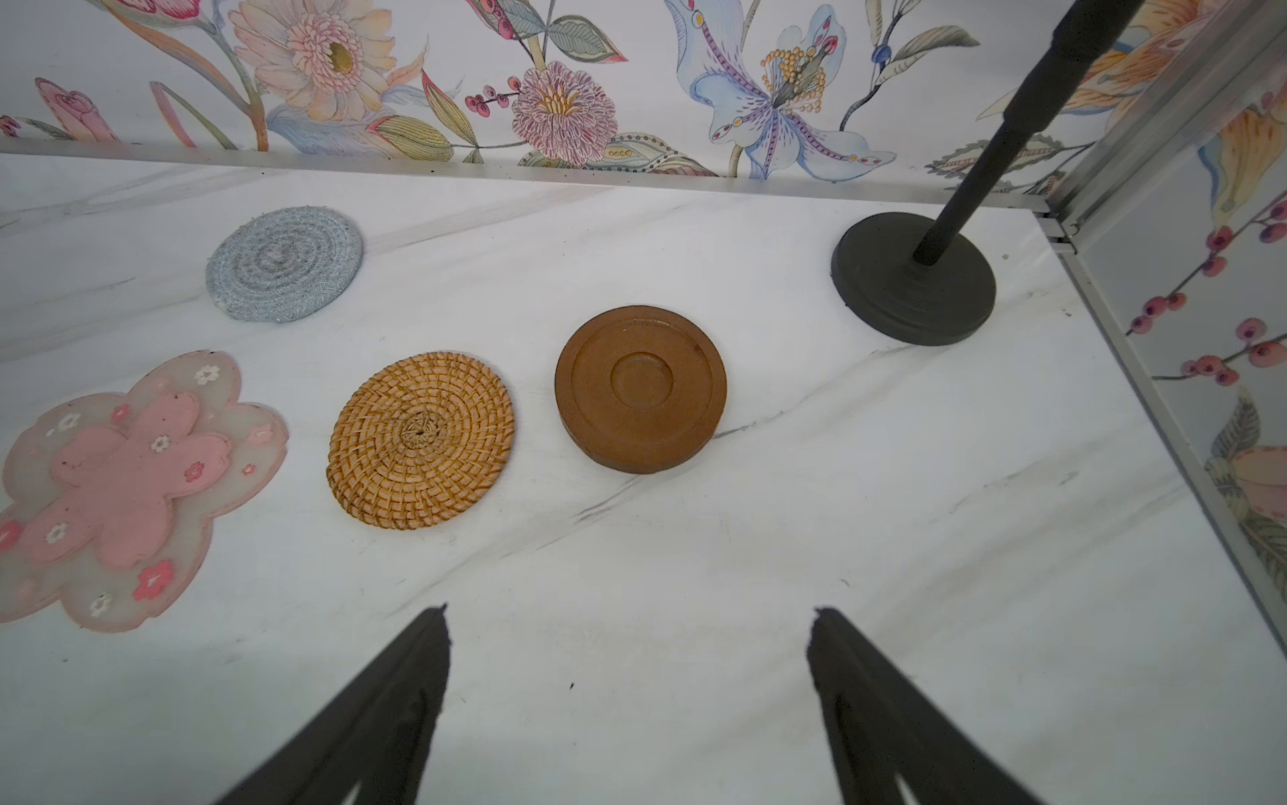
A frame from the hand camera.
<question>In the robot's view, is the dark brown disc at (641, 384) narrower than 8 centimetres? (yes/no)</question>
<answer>No</answer>
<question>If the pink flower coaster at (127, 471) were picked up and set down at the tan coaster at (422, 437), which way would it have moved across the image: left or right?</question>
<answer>right</answer>
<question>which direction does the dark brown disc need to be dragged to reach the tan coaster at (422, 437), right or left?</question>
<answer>left</answer>
